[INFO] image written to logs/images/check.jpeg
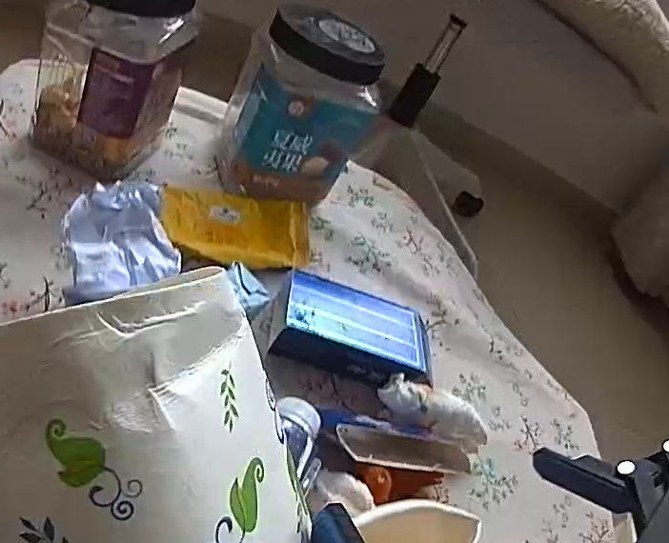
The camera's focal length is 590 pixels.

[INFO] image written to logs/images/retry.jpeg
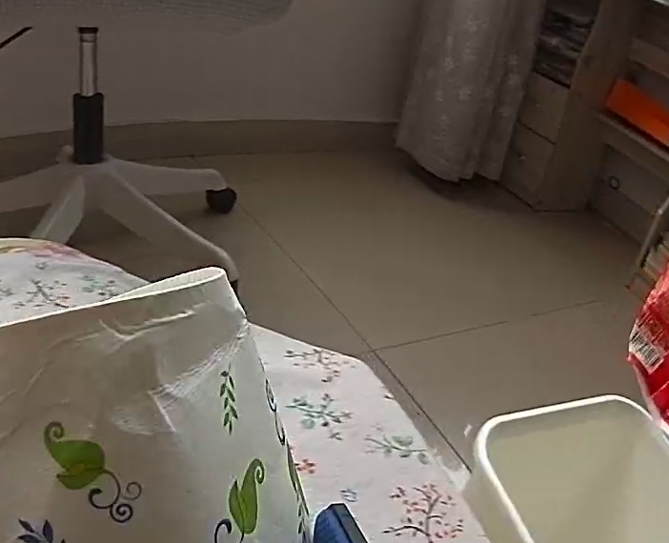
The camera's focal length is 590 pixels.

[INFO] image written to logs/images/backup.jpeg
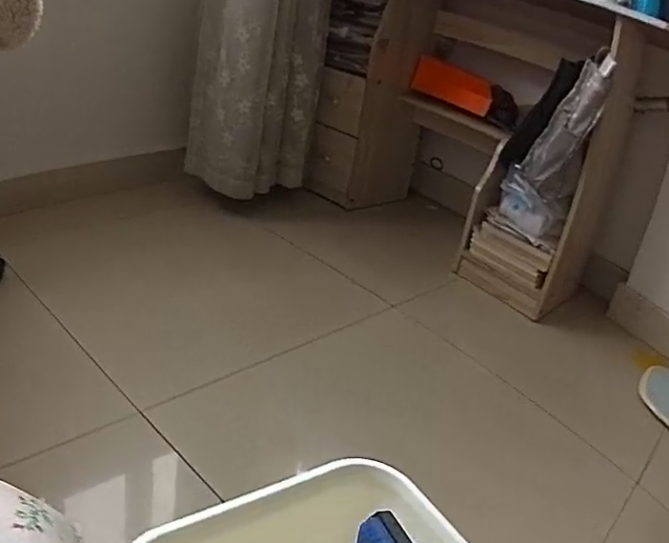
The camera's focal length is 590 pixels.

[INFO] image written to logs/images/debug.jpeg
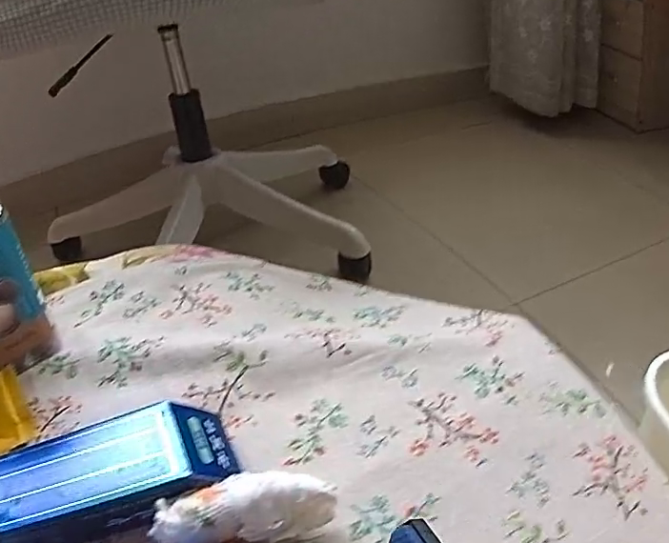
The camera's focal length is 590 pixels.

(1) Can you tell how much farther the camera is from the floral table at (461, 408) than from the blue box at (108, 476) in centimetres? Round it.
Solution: around 8 centimeters
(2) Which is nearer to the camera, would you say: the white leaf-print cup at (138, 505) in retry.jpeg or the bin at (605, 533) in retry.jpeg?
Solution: the white leaf-print cup
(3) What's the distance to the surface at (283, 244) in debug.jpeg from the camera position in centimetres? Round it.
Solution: around 98 centimeters
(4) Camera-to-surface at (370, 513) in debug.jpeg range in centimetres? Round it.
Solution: around 29 centimeters
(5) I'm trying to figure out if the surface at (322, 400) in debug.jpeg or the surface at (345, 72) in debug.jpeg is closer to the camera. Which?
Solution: the surface at (322, 400) in debug.jpeg
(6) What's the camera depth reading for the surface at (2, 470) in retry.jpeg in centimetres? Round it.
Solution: around 8 centimeters
